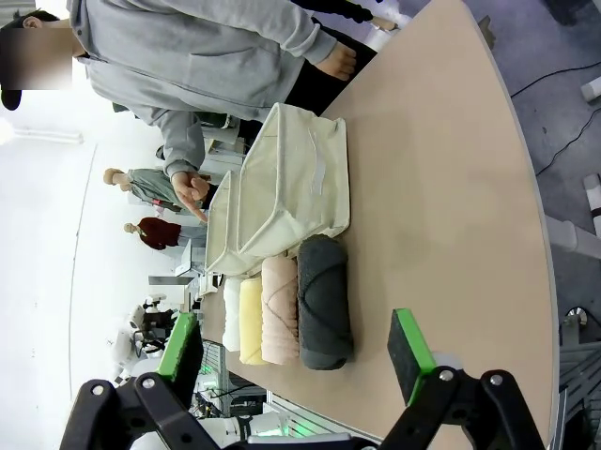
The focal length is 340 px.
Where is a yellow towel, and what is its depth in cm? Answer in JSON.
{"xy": [251, 288], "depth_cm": 80.7}
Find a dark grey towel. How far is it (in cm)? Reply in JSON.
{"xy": [324, 323], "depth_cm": 48.5}
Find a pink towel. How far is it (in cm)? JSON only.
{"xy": [280, 283], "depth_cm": 66.6}
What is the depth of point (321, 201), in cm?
54.4
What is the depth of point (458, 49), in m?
0.36
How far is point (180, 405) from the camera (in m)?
0.08
